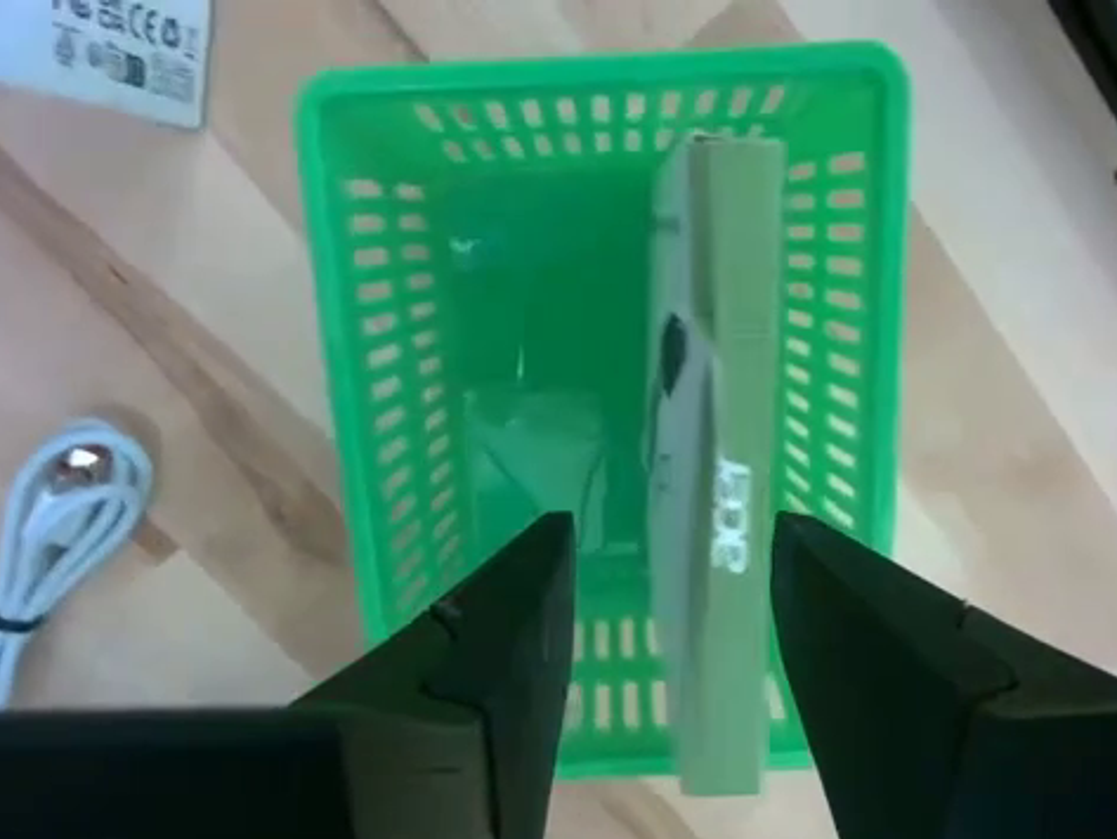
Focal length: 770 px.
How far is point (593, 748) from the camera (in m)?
0.175
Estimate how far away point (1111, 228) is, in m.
0.201
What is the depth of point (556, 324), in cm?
20.5
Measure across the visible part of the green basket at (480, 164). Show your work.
Actual span ~ 14.6 cm
Opposite edges: (600, 58), (636, 773)
Span in pixels = sqrt((636 - 600)**2 + (773 - 58)**2) = 716 px
